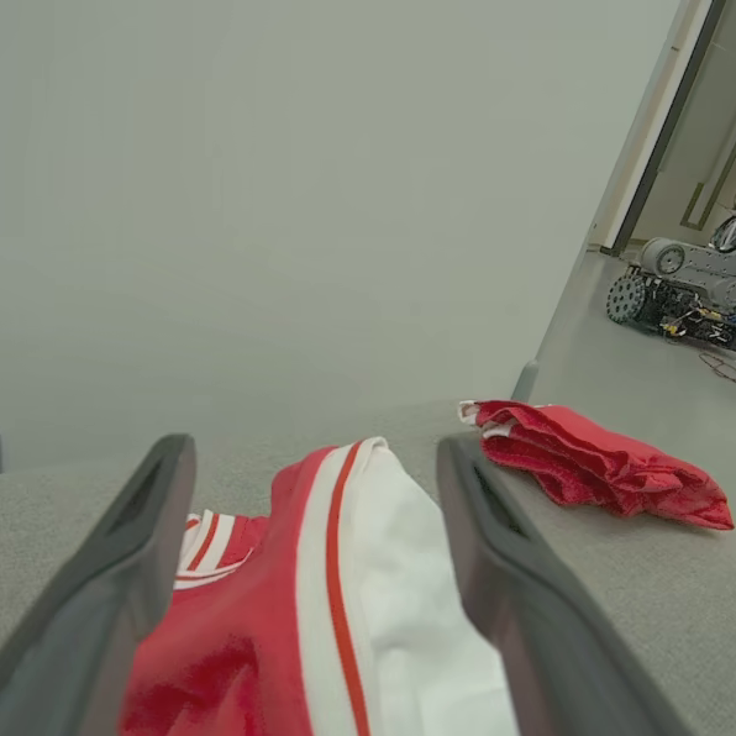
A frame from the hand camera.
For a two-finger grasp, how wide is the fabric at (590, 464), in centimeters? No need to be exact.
6

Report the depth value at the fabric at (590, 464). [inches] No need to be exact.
16

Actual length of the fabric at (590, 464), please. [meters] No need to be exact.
0.22

